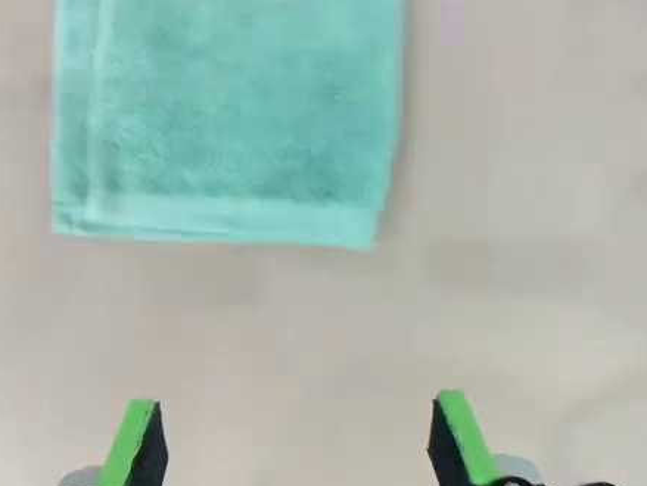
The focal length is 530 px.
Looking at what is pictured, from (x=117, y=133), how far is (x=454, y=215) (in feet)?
0.622

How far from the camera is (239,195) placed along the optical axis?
0.281 meters

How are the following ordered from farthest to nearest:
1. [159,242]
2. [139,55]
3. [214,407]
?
[214,407]
[159,242]
[139,55]

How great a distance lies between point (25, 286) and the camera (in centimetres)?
28.9

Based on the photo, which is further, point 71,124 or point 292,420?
point 292,420

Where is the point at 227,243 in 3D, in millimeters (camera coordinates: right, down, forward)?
(-52, 0, 287)

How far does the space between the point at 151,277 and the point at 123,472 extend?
0.197 m

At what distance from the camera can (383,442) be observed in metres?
0.315

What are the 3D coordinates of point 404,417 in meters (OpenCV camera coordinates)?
(0.050, 0.106, 0.312)

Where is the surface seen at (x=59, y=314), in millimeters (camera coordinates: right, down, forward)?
(-159, 42, 293)

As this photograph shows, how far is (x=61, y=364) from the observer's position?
0.982 feet

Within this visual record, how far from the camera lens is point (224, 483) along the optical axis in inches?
12.55

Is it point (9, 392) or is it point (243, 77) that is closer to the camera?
point (243, 77)

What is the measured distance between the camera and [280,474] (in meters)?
0.318

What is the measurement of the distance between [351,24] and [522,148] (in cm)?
11.4

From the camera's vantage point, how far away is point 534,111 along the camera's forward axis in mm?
276

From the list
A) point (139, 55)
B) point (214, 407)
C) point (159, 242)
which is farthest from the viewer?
point (214, 407)

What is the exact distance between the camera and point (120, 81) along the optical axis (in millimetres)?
266

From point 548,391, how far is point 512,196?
128mm

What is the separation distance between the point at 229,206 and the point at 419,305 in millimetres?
119

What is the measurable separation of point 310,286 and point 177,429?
12.5 centimetres

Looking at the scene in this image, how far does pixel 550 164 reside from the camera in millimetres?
283
